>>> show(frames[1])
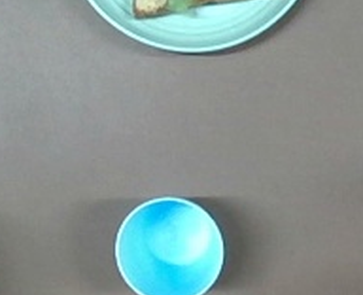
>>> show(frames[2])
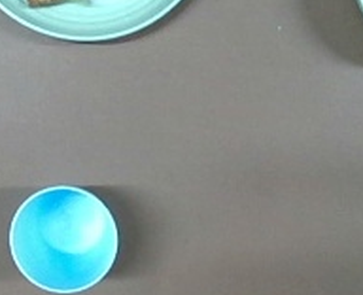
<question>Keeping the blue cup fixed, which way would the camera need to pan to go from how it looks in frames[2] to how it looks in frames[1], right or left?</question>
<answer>Left</answer>
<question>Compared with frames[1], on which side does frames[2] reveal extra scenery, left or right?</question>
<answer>Right</answer>
